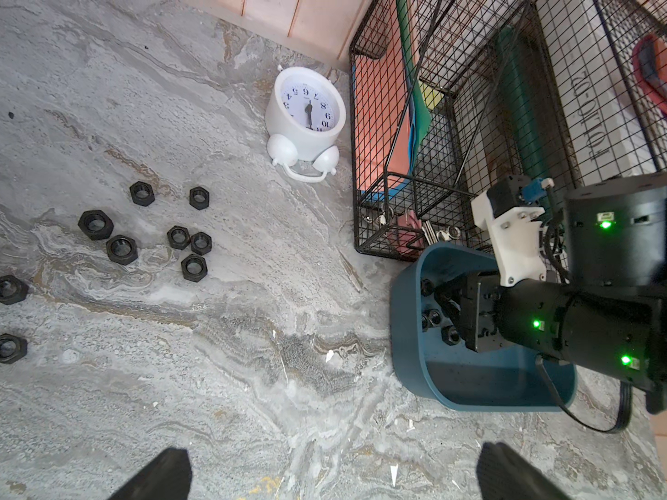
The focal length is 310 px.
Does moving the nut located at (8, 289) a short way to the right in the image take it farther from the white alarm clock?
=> no
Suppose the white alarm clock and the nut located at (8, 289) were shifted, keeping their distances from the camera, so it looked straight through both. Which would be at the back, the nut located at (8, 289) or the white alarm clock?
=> the white alarm clock
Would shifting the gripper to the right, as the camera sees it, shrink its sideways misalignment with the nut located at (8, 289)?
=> no
